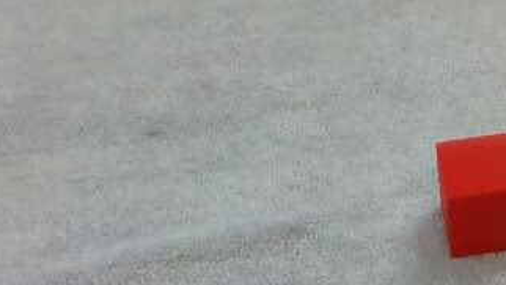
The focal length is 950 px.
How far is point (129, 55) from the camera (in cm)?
59.8
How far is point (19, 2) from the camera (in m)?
0.656
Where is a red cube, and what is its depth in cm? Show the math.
Position in the image: (484, 177)
Edges: (479, 138), (494, 250)
Size in the image = √((494 - 479)² + (250 - 138)²) = 113 px
True size ≈ 5.3 cm
Distance from the camera = focal length · true size / size in the image = 950 · 5.3 / 113 = 44.6 cm
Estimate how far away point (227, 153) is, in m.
0.523
